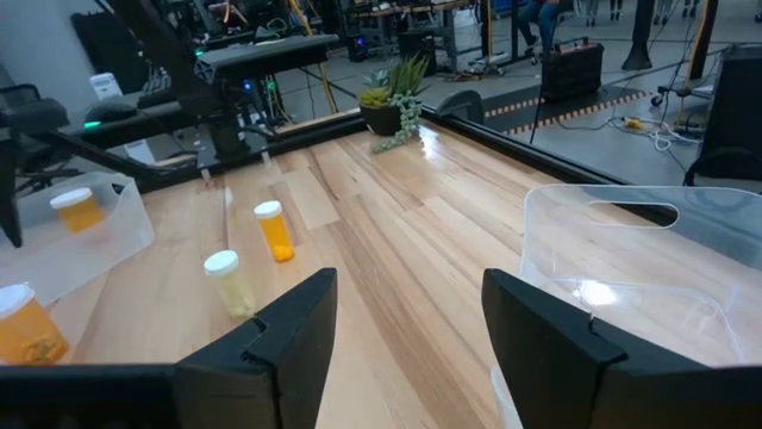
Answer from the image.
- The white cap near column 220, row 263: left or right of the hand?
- left
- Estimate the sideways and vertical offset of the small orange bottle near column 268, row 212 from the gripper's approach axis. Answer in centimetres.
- left 12 centimetres, then down 7 centimetres
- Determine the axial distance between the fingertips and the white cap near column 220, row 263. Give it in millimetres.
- ~176 millimetres
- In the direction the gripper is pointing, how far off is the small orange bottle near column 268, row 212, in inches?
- ~10 inches
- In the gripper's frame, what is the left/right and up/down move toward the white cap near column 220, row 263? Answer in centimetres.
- left 14 centimetres, then down 9 centimetres
